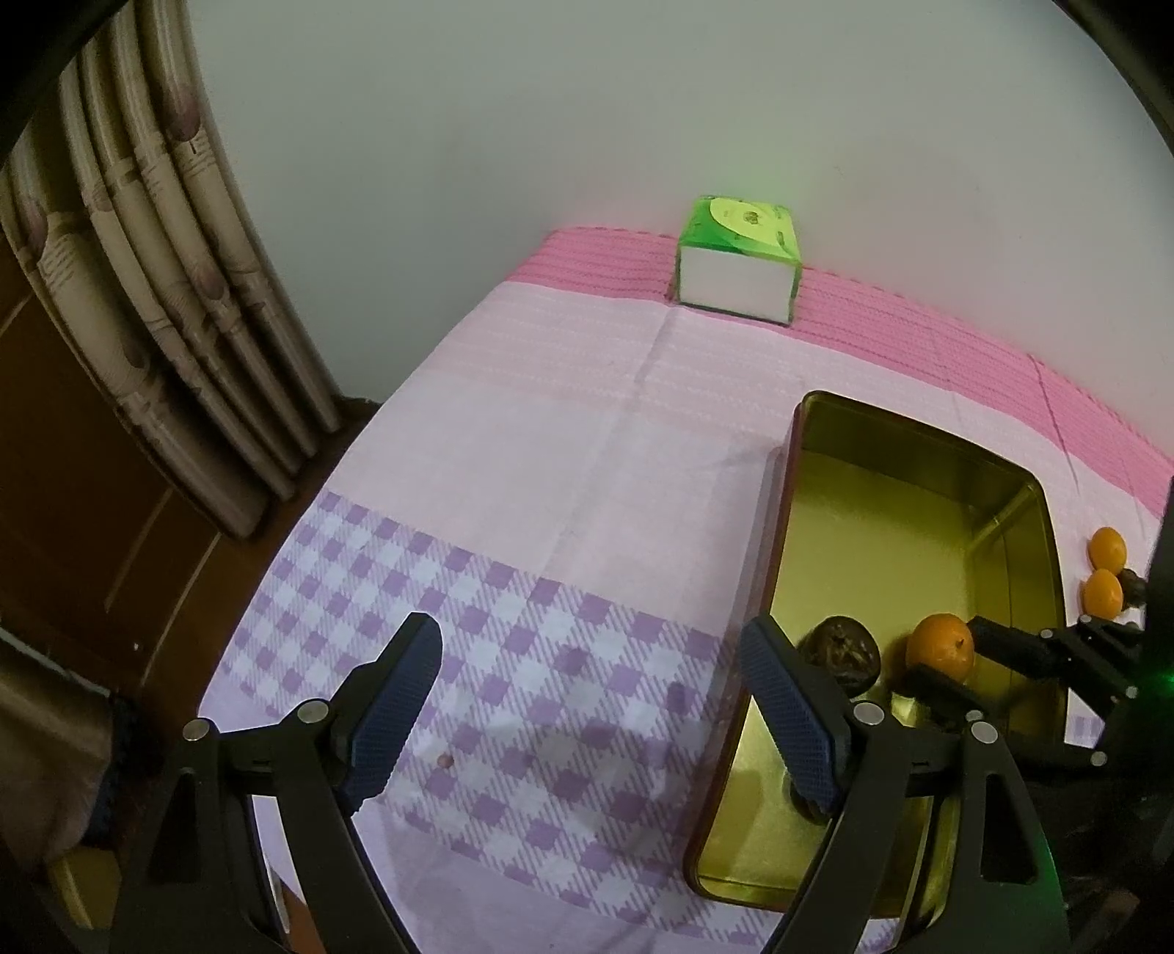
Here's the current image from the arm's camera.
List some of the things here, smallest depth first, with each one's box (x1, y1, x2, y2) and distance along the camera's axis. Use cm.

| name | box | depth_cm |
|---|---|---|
| dark brown mushroom | [799, 616, 881, 698] | 16.2 |
| gold metal tray | [685, 392, 1066, 917] | 21.6 |
| green white box | [676, 196, 802, 324] | 29.0 |

